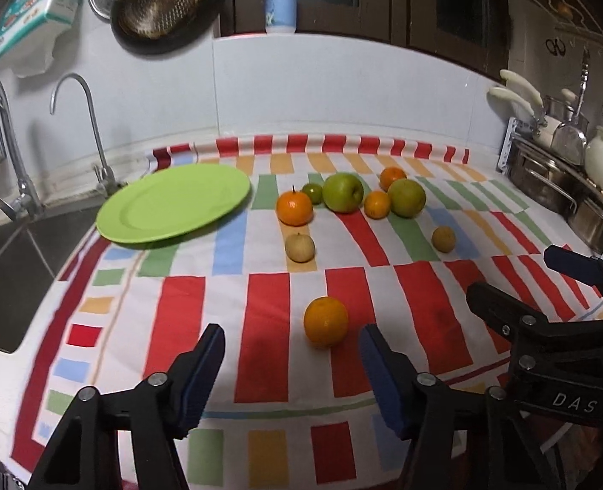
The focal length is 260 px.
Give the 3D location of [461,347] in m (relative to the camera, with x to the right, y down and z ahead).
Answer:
(0.128, 0.079, 0.168)

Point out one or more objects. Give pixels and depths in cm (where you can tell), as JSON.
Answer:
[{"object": "lone orange", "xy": [325, 321], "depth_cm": 16.4}, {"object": "rack", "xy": [571, 185]}, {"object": "green plate", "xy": [173, 202], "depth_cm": 33.0}, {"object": "steel sink", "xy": [1, 266]}]

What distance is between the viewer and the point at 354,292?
0.707 feet

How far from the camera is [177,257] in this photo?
9.50 inches

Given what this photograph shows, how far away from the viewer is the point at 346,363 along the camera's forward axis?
0.534ft

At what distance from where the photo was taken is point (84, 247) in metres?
0.25

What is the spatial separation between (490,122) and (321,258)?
63.8cm

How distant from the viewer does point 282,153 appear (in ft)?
1.63

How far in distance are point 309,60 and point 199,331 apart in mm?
486

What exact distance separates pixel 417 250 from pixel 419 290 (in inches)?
2.43

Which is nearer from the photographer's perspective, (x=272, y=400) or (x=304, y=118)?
(x=272, y=400)

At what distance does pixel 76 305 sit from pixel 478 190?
0.65 meters

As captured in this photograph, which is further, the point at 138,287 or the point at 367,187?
the point at 367,187

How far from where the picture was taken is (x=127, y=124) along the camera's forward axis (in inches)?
16.54

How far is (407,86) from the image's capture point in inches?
17.73

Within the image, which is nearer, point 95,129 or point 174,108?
point 95,129

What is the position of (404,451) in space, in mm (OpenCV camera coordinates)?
(64, 121, 111)

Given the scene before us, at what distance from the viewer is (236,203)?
0.29 m
